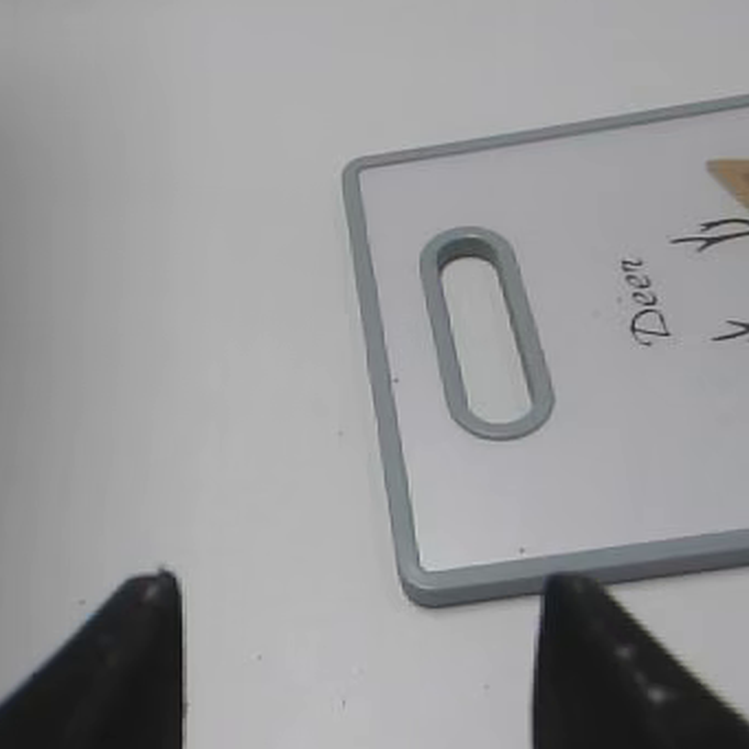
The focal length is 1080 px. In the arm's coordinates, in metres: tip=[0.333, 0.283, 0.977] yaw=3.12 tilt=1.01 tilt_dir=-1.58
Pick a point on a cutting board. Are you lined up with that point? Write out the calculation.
Cutting board: at (464, 534)
Spot straight below the gripper: below the picture
Gap right in the picture ≈ 0.037 m
Gap up in the picture ≈ 0.135 m
Picture right, in the arm's axes = (cos(yaw), sin(yaw)) = (cos(3.12), sin(3.12)) = (-1.000, 0.022)
Picture up, in the arm's axes = (-sin(yaw), cos(yaw)) = (-0.022, -1.000)
Move = gap right · picture right + gap up · picture up = 0.037 · (-1.000, 0.022) + 0.135 · (-0.022, -1.000) = (-0.040, -0.134) m
New position = tip + move = (0.333, 0.283) + (-0.040, -0.134) = (0.293, 0.149) m
Length of the move = √((-0.040)² + (-0.134)²) = 0.140 m
Lined up (within 0.02 m)? 0.140 ≥ 0.02, so no
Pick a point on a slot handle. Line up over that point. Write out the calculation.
Slot handle: at (488, 330)
Spot straight below the gripper: below the picture
Gap right in the picture ≈ 0.053 m
Gap up in the picture ≈ 0.228 m
Picture right, in the arm's axes = (cos(yaw), sin(yaw)) = (cos(3.12), sin(3.12)) = (-1.000, 0.022)
Picture up, in the arm's axes = (-sin(yaw), cos(yaw)) = (-0.022, -1.000)
Move = gap right · picture right + gap up · picture up = 0.053 · (-1.000, 0.022) + 0.228 · (-0.022, -1.000) = (-0.058, -0.227) m
New position = tip + move = (0.333, 0.283) + (-0.058, -0.227) = (0.275, 0.056) m
Length of the move = √((-0.058)² + (-0.227)²) = 0.234 m
Lined up before moving (within 0.02 m)? 0.234 ≥ 0.02, so no
